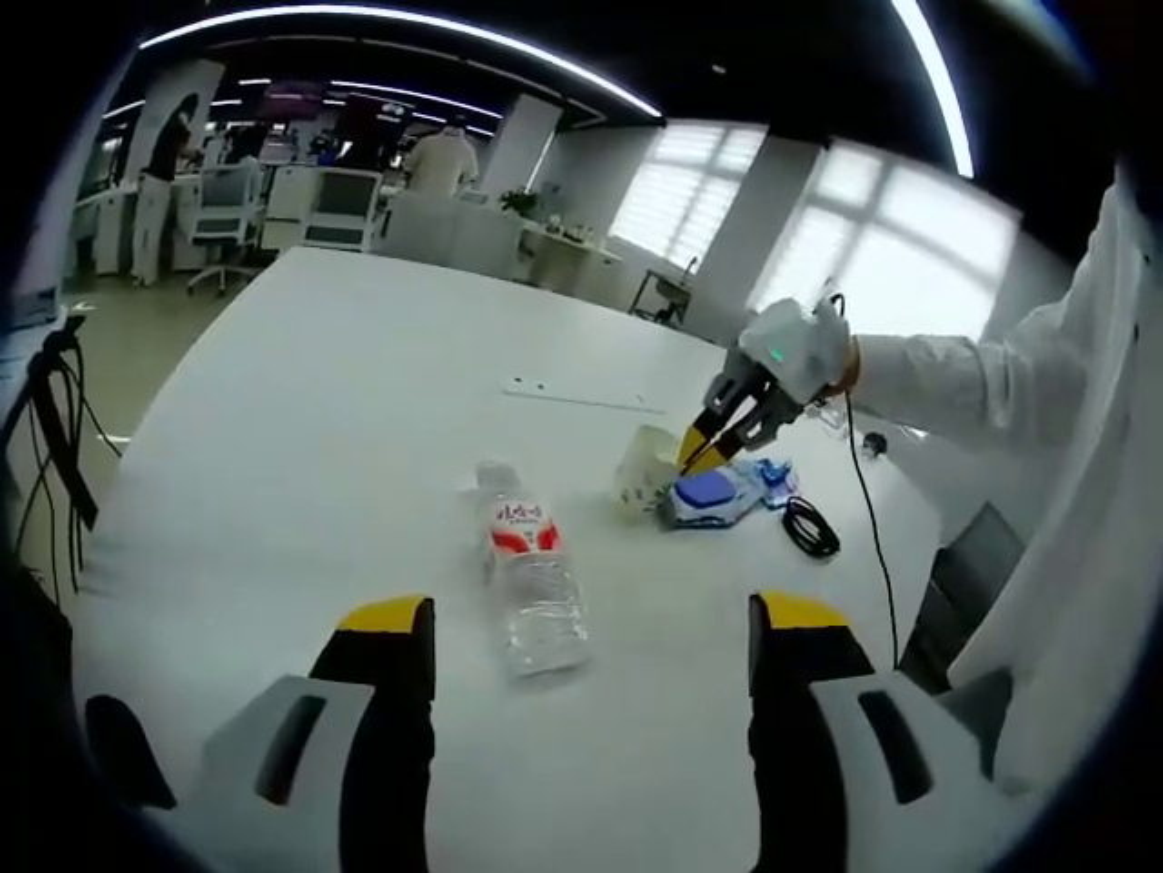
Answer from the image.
(1) When rendering a z-buffer whose values increase with distance from the camera, which has the larger value, the bottle at x=535, y=595 or the white paper cup?
Solution: the white paper cup
(2) If the bottle at x=535, y=595 and the white paper cup were slid sideways until both sat on one line of sight from the camera, which would be hidden behind the other, the white paper cup or the bottle at x=535, y=595?
Solution: the white paper cup
